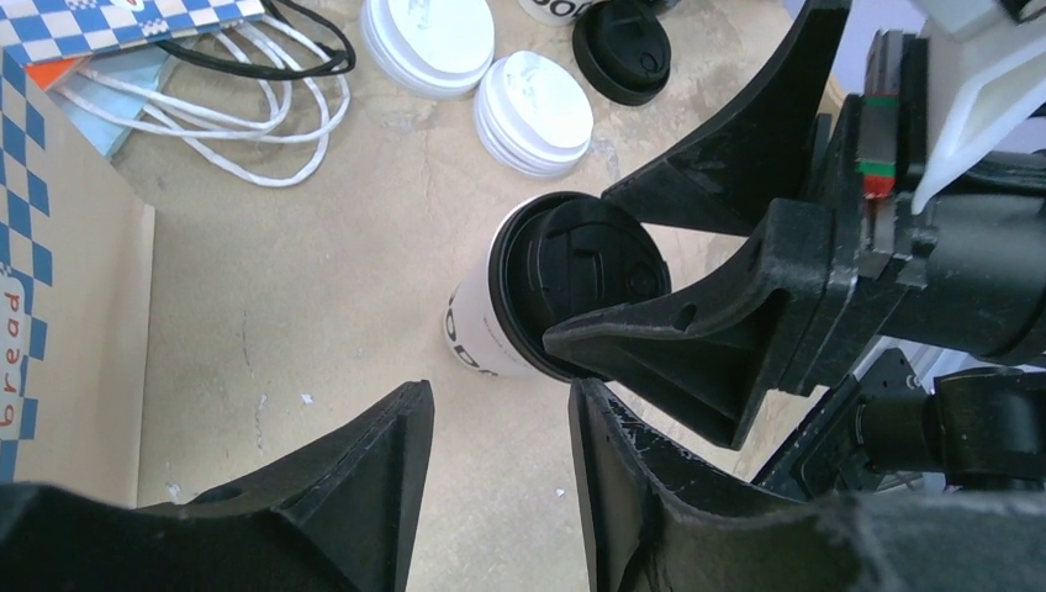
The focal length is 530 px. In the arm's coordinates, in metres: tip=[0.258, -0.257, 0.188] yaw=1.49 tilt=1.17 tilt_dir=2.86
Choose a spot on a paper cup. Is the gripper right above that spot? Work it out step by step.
Paper cup: pixel (535, 284)
Where the gripper would land: (382, 426)
Gap right in the picture ≈ 0.031 m
Gap up in the picture ≈ 0.050 m
Picture right, in the arm's axes = (cos(yaw), sin(yaw)) = (cos(1.49), sin(1.49)) = (0.081, 0.997)
Picture up, in the arm's axes = (-sin(yaw), cos(yaw)) = (-0.997, 0.081)
Move = gap right × picture right + gap up × picture up = 0.031 × (0.081, 0.997) + 0.050 × (-0.997, 0.081) = (-0.047, 0.035) m
Target = tip + move = (0.258, -0.257) + (-0.047, 0.035) = (0.211, -0.222) m
Length of the move = √((-0.047)² + 0.035²) = 0.059 m
Lined up (within 0.02 m)? 0.059 ≥ 0.02, so no
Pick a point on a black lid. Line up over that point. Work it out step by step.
Black lid: pixel (622, 48)
Where the gripper would land: (382, 426)
Gap right in the picture ≈ 0.152 m
Gap up in the picture ≈ 0.289 m
Picture right, in the arm's axes = (cos(yaw), sin(yaw)) = (cos(1.49), sin(1.49)) = (0.081, 0.997)
Picture up, in the arm's axes = (-sin(yaw), cos(yaw)) = (-0.997, 0.081)
Move = gap right × picture right + gap up × picture up = 0.152 × (0.081, 0.997) + 0.289 × (-0.997, 0.081) = (-0.276, 0.175) m
Target = tip + move = (0.258, -0.257) + (-0.276, 0.175) = (-0.018, -0.082) m
Length of the move = √((-0.276)² + 0.175²) = 0.327 m
Lined up to begin with (within 0.02 m)? 0.327 ≥ 0.02, so no
